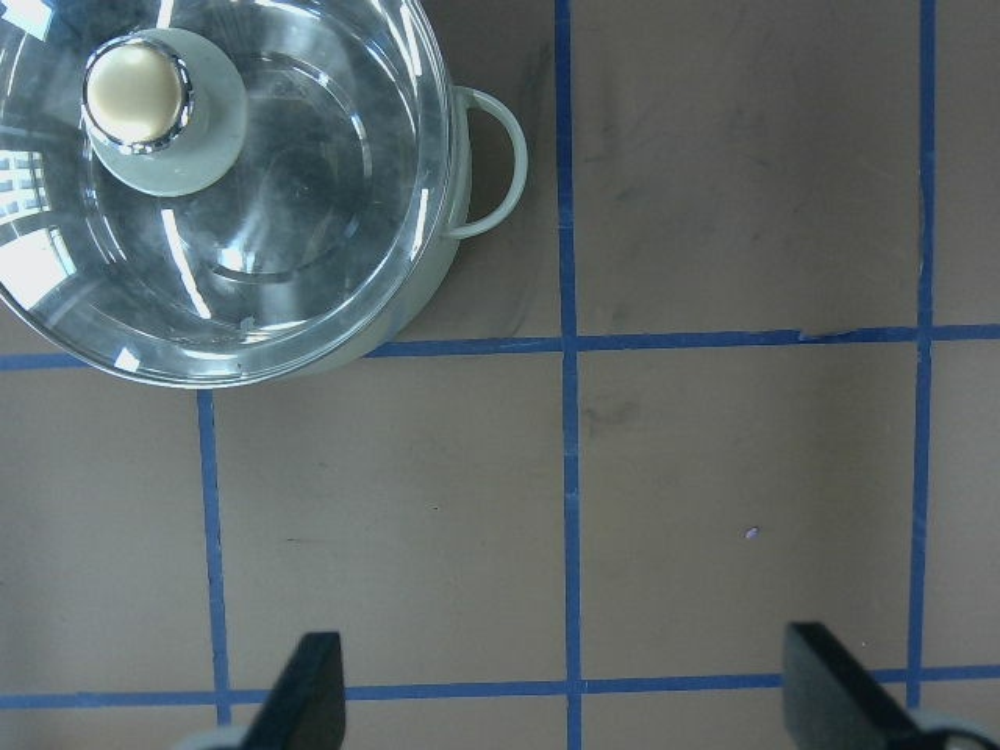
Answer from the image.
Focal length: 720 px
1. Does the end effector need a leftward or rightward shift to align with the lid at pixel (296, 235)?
left
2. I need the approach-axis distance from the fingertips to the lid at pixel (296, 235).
22.8 cm
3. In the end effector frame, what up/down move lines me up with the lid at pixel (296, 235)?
11.1 cm up
